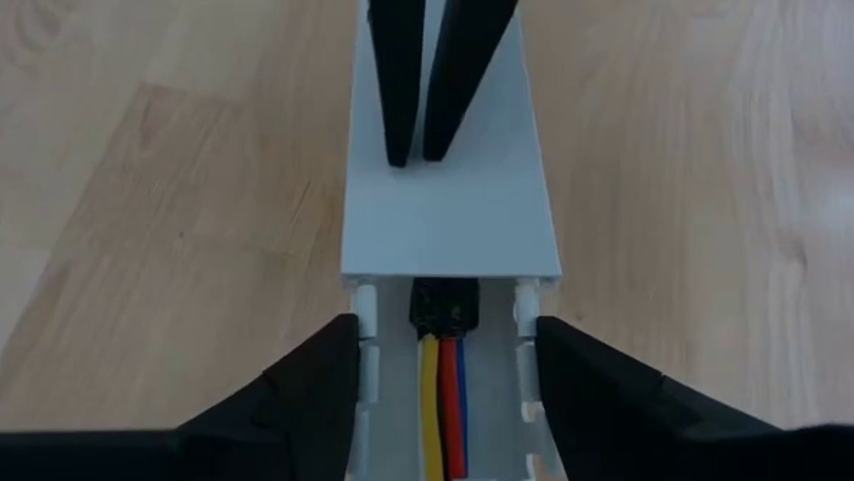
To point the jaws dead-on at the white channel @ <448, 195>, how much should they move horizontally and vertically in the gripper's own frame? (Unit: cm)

0.2 to the right, then 2.9 up

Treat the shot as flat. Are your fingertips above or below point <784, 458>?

above

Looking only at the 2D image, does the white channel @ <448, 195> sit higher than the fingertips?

yes

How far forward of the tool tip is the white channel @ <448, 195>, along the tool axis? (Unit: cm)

1.5

